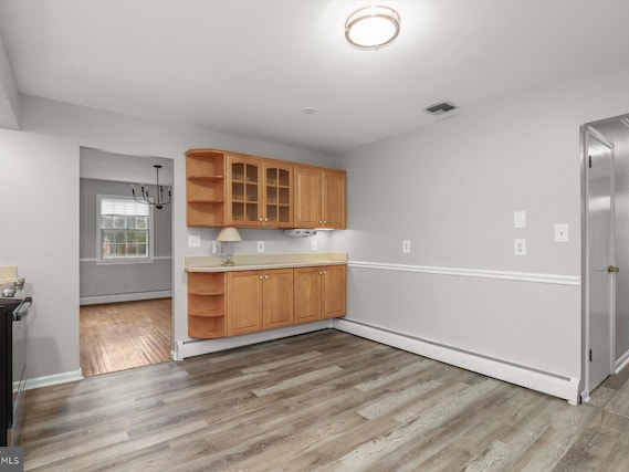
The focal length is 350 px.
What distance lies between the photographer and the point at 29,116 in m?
2.85

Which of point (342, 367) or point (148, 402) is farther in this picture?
point (342, 367)

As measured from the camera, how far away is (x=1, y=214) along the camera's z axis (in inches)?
108

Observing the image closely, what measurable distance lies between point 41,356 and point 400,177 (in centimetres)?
392

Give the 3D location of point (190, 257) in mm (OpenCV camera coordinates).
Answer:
(-1346, 228, 3735)

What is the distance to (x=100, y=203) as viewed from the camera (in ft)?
21.8

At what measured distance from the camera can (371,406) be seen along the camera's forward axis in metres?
2.60

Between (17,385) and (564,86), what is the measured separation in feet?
13.9

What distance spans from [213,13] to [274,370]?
9.34 feet

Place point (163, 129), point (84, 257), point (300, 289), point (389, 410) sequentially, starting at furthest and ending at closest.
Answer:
point (84, 257)
point (300, 289)
point (163, 129)
point (389, 410)

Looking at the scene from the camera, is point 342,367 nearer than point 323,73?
No

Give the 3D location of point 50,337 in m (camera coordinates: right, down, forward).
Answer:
(-2.29, 0.88, 2.93)

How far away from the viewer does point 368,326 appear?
4.39 meters

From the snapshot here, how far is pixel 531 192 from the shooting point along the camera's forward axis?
2982 mm

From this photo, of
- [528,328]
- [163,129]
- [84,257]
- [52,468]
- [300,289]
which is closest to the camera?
[52,468]

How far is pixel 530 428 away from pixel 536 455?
32cm

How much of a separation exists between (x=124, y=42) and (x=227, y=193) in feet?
5.67

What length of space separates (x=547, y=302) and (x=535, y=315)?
15 cm

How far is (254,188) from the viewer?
3.95m

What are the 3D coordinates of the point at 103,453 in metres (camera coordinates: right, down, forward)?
(-1.22, 1.26, 1.97)

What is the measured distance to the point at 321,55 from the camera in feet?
7.73

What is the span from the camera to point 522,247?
303 cm
